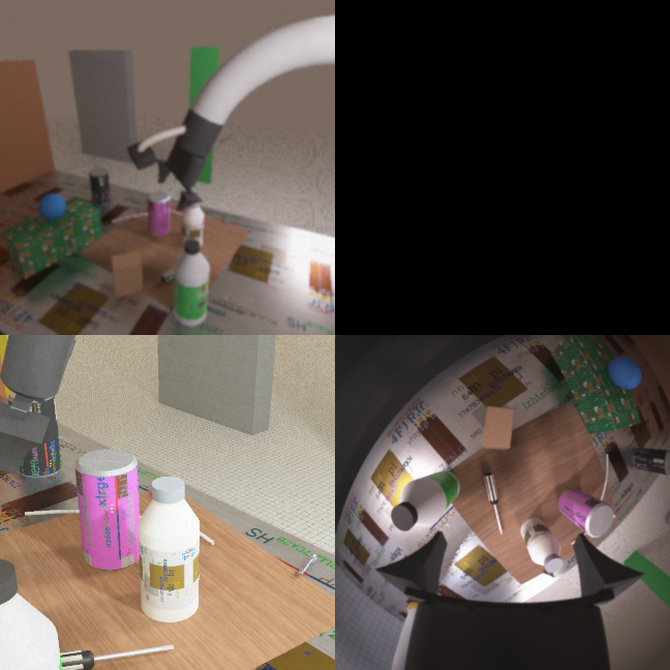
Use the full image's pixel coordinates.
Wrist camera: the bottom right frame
1. 200 mm forward along the gripper axis — would that still leave it short of the can located at (586,512)?
no
2. Must the end effector translate rightward to align with the box located at (498,428)?
no
3. How far must you still advance to be level with the bottle located at (425,500)? Roughly is fine.
approximately 62 mm
